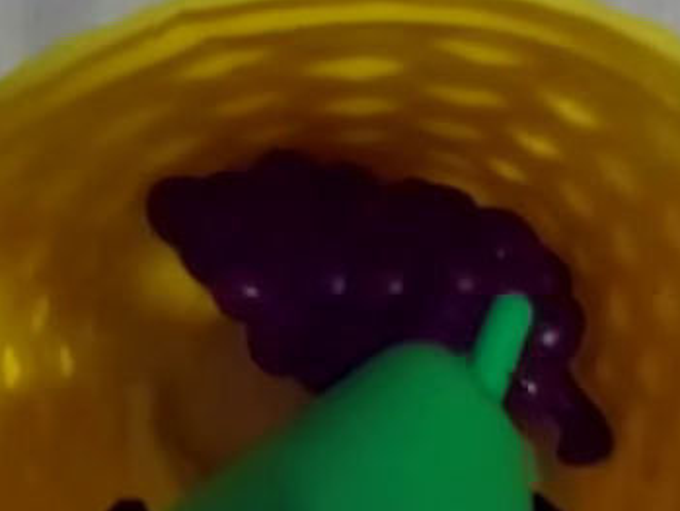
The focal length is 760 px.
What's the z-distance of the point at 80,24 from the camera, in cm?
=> About 24.4 cm from the camera.
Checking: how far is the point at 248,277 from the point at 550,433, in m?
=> Straight line: 0.081 m.
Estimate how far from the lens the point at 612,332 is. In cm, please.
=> Depth: 16.8 cm.
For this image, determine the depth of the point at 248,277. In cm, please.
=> About 16.8 cm.
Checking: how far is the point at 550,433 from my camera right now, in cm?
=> Somewhere near 17.4 cm.
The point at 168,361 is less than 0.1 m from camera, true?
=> nope
